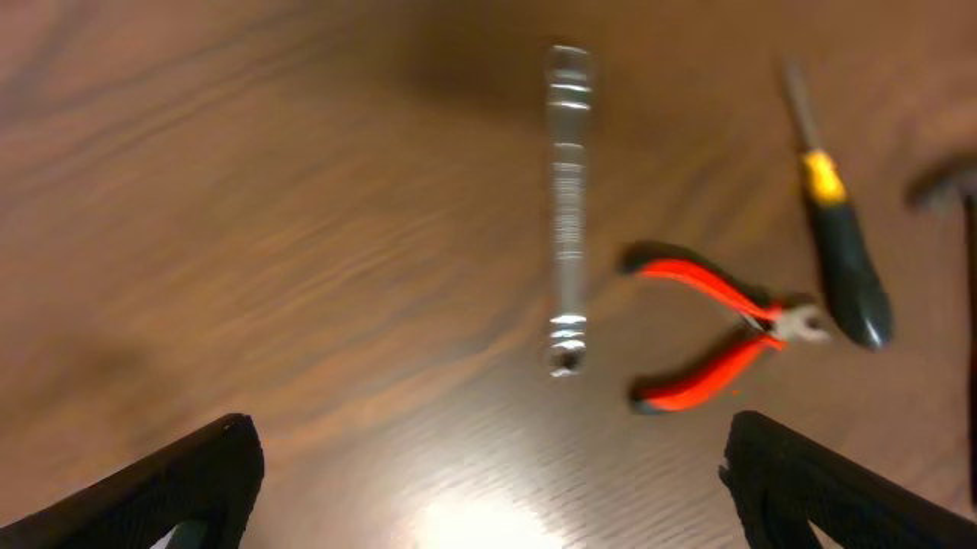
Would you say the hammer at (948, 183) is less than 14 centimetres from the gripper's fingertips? no
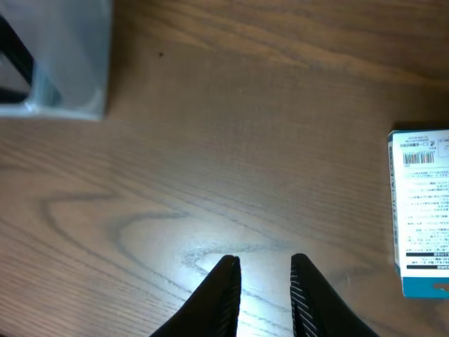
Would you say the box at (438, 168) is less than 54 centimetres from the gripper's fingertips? yes
